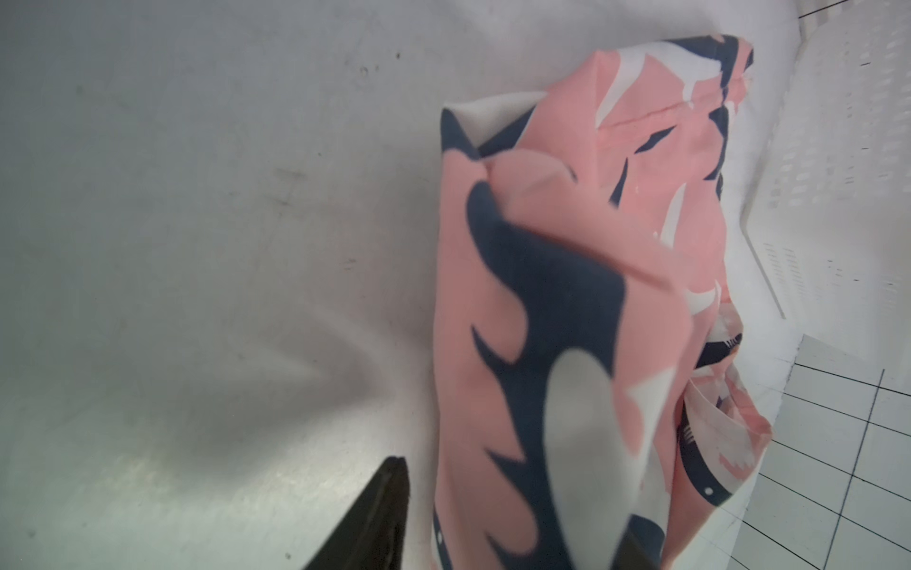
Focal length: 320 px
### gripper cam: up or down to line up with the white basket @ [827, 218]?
up

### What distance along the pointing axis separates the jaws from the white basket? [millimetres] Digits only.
159

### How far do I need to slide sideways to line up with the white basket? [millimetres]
260 to the right

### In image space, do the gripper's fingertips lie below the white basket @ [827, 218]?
yes

